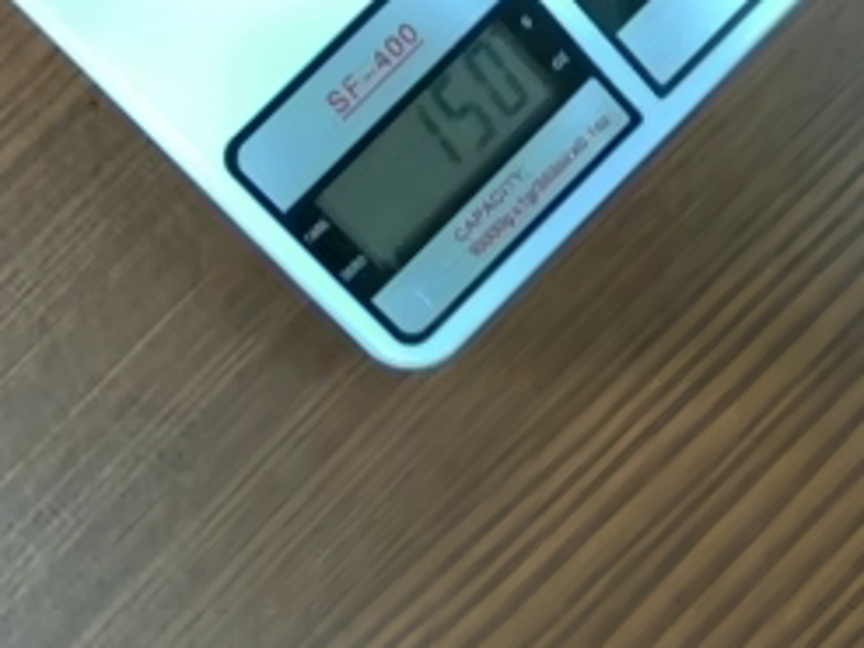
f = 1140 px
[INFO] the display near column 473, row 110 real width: 21 millimetres
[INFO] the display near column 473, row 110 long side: 51 millimetres
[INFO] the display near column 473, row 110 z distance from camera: 227 millimetres
